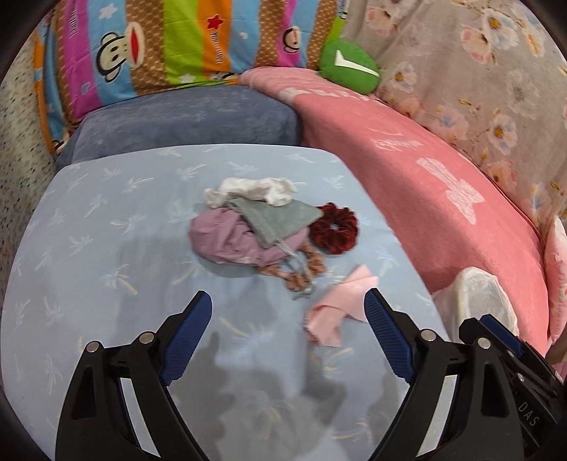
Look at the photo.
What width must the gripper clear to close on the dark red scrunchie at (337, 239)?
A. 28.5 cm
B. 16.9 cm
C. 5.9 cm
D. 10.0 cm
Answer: C
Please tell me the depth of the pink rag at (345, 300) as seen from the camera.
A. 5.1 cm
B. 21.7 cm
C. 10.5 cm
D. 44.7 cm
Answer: B
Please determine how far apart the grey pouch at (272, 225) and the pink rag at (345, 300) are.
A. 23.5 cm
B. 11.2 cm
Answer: B
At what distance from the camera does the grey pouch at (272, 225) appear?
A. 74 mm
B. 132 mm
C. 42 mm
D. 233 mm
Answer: D
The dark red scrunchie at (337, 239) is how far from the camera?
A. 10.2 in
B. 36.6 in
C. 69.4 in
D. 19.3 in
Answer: A
